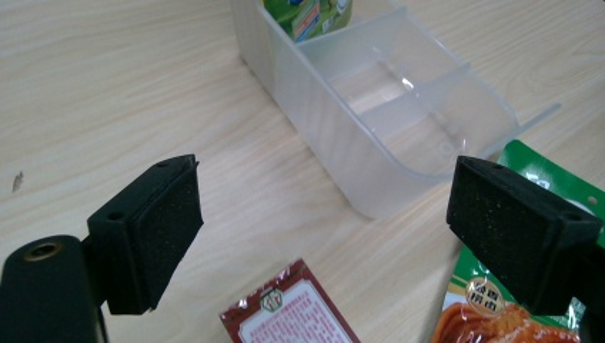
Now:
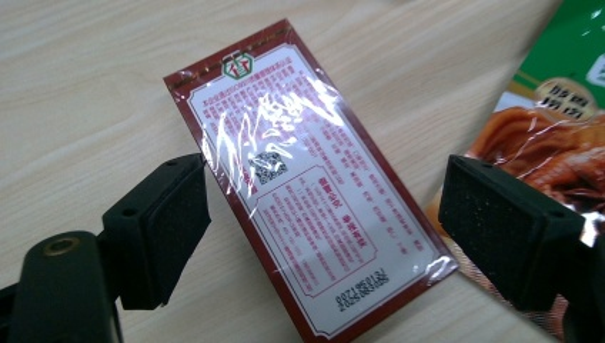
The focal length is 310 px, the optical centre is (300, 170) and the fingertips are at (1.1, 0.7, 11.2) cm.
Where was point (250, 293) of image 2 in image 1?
out of view
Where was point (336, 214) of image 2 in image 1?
out of view
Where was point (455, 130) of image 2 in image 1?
[418, 322]
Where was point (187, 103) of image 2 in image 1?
[238, 335]
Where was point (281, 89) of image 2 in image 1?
[304, 318]
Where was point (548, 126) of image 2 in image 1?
[477, 317]
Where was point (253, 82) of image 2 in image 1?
[284, 313]
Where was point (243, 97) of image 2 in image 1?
[278, 327]
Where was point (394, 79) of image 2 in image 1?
[373, 282]
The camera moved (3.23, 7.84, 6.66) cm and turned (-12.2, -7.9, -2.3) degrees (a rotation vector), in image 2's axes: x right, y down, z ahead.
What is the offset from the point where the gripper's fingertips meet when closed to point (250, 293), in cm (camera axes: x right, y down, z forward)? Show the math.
In image 1: out of view, so can't triangulate
Depth ≈ 12.4 cm
Right of the camera = (x - centre x) * depth / focal length = (250 - 300) * 12.4 / 310 = -2.0 cm
Down from the camera = (y - centre y) * depth / focal length = (293 - 170) * 12.4 / 310 = 4.9 cm
Offset = (right, down, depth) - fingertips = (-2.0, 4.9, 12.4) - (1.1, 0.7, 11.2) = (-3.1, 4.2, 1.2) cm
Is that point where the fingertips would close? no
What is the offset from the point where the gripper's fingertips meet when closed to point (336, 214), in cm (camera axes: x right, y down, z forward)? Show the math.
In image 1: out of view, so can't triangulate
Depth ≈ 10.9 cm
Right of the camera = (x - centre x) * depth / focal length = (336 - 300) * 10.9 / 310 = 1.3 cm
Down from the camera = (y - centre y) * depth / focal length = (214 - 170) * 10.9 / 310 = 1.5 cm
Offset = (right, down, depth) - fingertips = (1.3, 1.5, 10.9) - (1.1, 0.7, 11.2) = (0.2, 0.8, -0.3) cm
Is that point where the fingertips would close? yes
